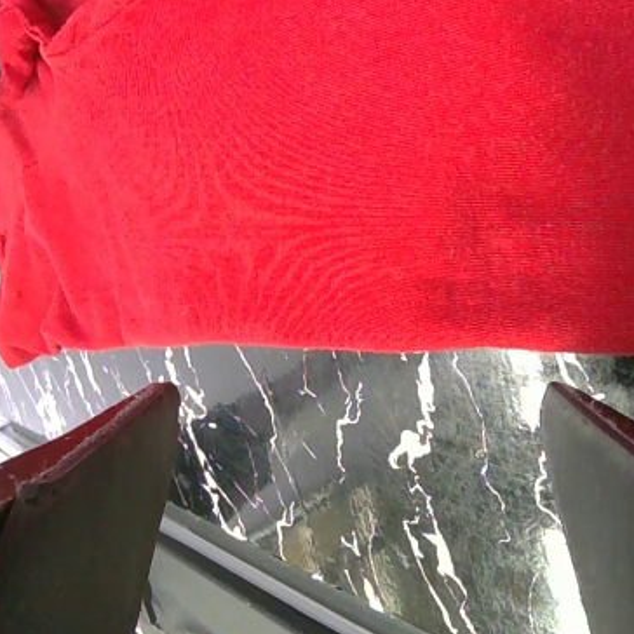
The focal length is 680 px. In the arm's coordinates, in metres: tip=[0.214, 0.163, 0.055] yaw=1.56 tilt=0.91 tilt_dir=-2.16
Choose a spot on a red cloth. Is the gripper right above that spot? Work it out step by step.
Red cloth: pixel (307, 117)
Where the gripper would land: (463, 349)
Error right in the picture ≈ -0.061 m
Error up in the picture ≈ 0.050 m
Picture right, in the arm's axes = (cos(yaw), sin(yaw)) = (cos(1.56), sin(1.56)) = (0.011, 1.000)
Picture up, in the arm's axes = (-sin(yaw), cos(yaw)) = (-1.000, 0.011)
Move = error right × picture right + error up × picture up = -0.061 × (0.011, 1.000) + 0.050 × (-1.000, 0.011) = (-0.051, -0.060) m
Goal = tip + move = (0.214, 0.163) + (-0.051, -0.060) = (0.163, 0.103) m
Length of the move = √((-0.051)² + (-0.060)²) = 0.079 m
Lined up (within 0.02 m)? 0.079 ≥ 0.02, so no
